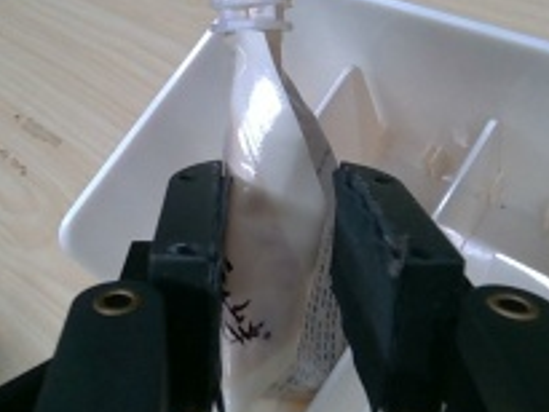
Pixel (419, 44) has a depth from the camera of 189 mm.
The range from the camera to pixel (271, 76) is 103 mm.
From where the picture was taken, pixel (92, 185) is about 187 mm away.
